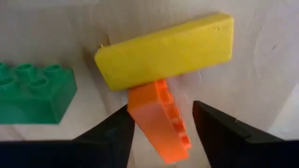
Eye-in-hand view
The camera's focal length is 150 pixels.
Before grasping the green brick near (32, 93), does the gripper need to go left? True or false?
true
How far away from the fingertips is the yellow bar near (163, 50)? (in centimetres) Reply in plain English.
The distance from the fingertips to the yellow bar near (163, 50) is 4.5 cm.
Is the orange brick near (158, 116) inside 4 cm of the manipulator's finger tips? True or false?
true
